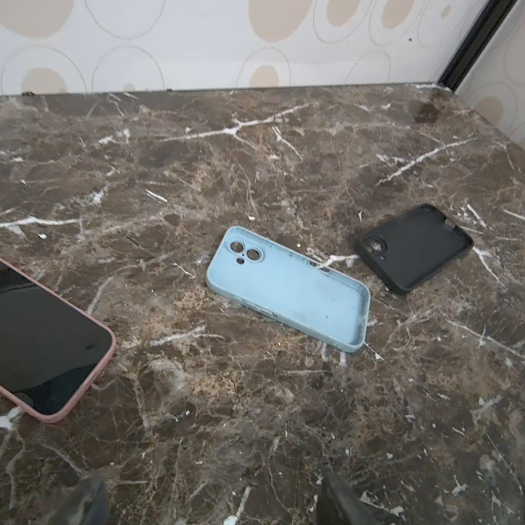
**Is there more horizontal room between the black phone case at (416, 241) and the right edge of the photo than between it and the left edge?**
no

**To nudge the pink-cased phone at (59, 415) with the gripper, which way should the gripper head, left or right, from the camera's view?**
left

